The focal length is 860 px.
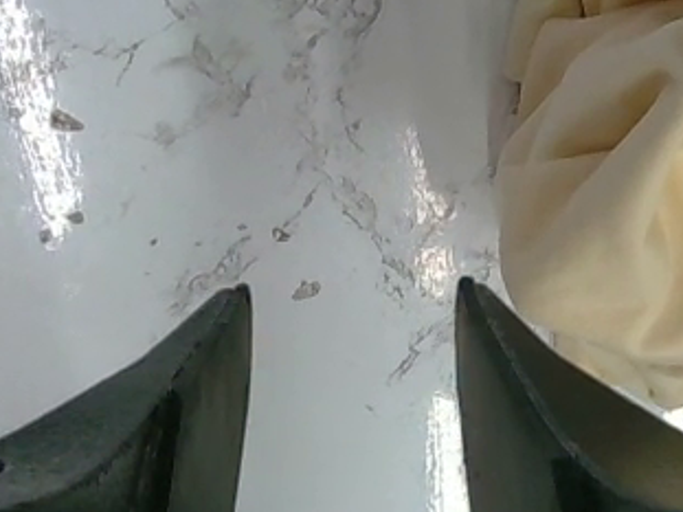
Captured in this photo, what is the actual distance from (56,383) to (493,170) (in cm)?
17.7

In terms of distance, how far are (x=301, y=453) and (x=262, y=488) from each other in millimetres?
23

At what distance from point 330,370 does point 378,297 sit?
35 mm

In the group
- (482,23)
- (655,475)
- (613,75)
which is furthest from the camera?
(482,23)

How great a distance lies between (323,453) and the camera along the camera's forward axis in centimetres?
35.7

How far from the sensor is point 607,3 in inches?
10.28

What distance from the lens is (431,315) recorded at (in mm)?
338

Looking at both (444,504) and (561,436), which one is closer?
(561,436)

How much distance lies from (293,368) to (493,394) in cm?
23.0

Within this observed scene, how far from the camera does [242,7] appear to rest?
10.69 inches

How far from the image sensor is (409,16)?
11.17 inches

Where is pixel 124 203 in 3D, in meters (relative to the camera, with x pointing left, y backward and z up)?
(0.073, -0.293, 0.018)

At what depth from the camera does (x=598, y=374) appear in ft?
1.143

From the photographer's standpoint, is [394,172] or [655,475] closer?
[655,475]

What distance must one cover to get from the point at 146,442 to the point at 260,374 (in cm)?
25.1

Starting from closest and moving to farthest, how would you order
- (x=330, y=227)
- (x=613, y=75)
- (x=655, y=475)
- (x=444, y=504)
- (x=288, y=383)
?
(x=655, y=475) < (x=613, y=75) < (x=330, y=227) < (x=288, y=383) < (x=444, y=504)

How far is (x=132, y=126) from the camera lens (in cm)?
28.2

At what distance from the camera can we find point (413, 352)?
0.344 meters

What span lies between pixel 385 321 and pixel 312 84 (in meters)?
0.099

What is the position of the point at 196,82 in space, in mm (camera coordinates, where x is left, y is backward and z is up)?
(47, -279, 57)

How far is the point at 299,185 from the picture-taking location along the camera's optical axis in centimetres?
30.3

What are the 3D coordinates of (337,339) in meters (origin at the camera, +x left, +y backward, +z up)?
(0.001, -0.334, -0.032)

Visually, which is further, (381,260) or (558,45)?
(381,260)
